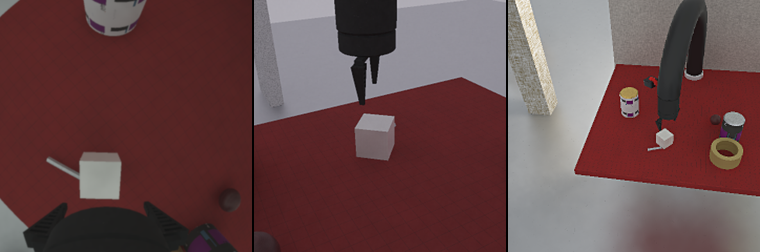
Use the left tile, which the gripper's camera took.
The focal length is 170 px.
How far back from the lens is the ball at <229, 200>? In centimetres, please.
22.7 cm
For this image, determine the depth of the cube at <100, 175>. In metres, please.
0.182 m
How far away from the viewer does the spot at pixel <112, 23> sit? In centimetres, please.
18.0 cm
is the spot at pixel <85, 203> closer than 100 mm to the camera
No
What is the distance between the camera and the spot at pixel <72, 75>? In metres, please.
0.214 m
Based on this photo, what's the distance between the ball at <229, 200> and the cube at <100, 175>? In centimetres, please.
21.8 cm
